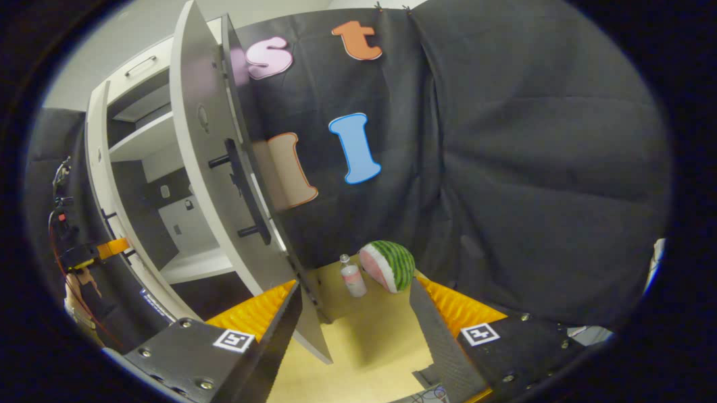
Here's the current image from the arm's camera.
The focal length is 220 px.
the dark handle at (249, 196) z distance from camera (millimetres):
215
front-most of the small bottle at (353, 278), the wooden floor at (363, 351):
wooden floor
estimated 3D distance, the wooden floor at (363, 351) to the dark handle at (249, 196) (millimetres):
564
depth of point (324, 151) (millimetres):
758
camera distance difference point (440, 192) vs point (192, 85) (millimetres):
812
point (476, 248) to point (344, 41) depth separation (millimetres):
290
